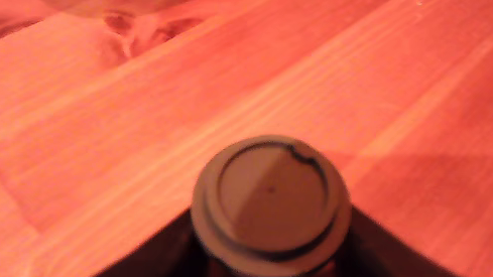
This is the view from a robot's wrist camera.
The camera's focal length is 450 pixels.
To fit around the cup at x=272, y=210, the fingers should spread 1.3 inches.
